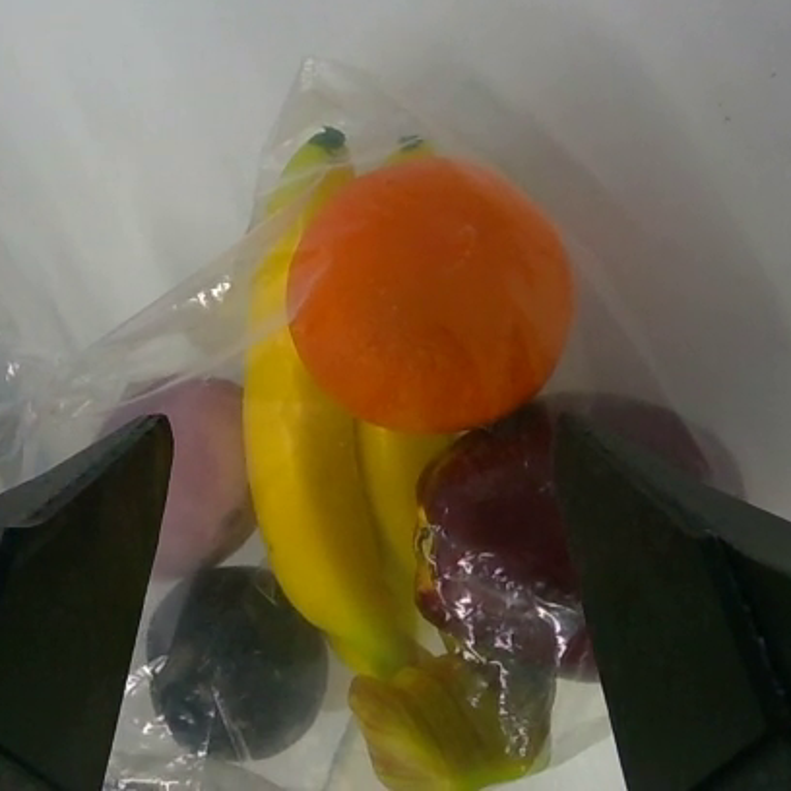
When pixel columns are numbered from the right, which object has the smaller column index, the orange seen at (431, 297) or the banana seen at (311, 501)? The orange.
After the wrist spins the camera half a turn around its viewing axis, where would the orange seen at (431, 297) be relative to the banana seen at (311, 501): left or right? Left.
